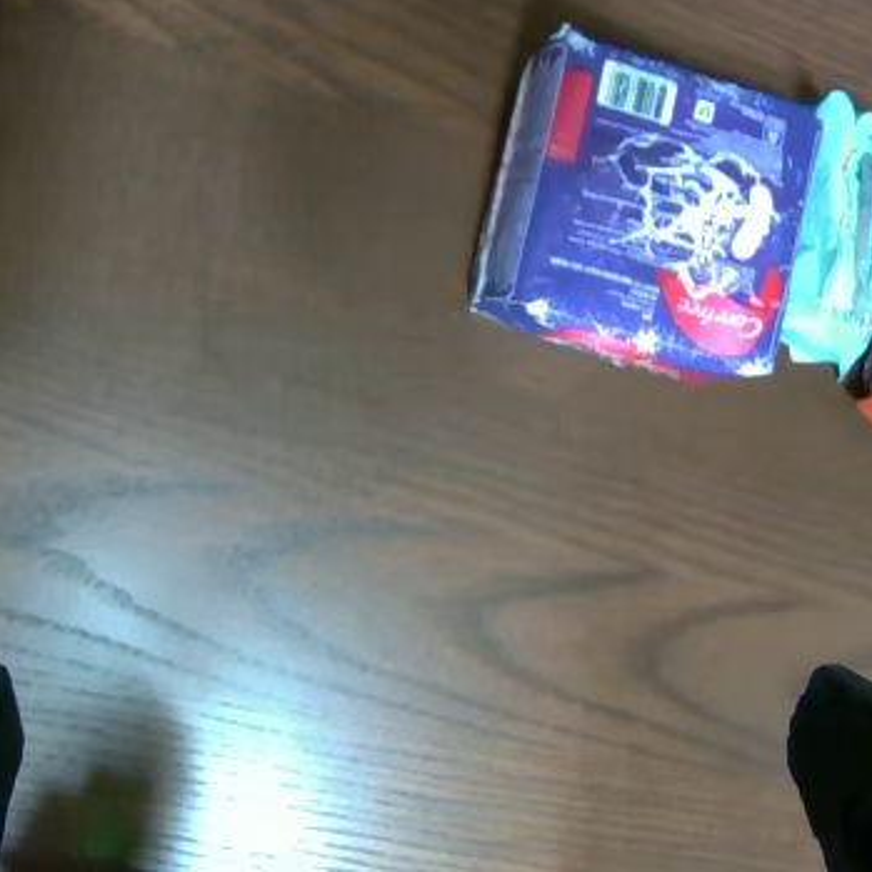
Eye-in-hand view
Q: If the camera panned left, would the green packet located at x=855, y=218's distance from the centre of the view grow?
(a) yes (b) no
A: a
Q: If a rail moved the gripper sideways until it reached the green packet located at x=855, y=218, would it carry the gripper right or left in the camera image?
(a) right (b) left
A: a
